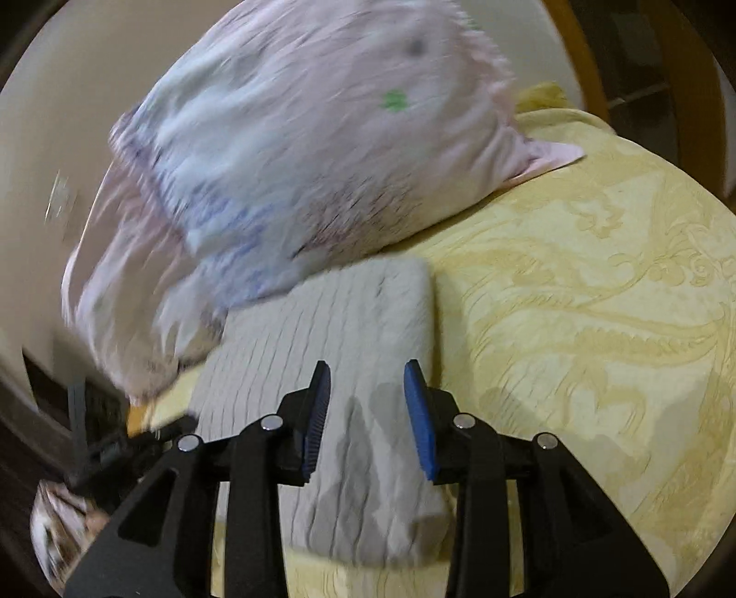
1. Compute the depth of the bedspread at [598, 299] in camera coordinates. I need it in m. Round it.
0.14 m
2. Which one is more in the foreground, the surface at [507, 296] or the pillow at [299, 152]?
the surface at [507, 296]
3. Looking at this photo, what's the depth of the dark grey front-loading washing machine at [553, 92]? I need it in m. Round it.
I'd need a view that shows the dark grey front-loading washing machine, and this one doesn't.
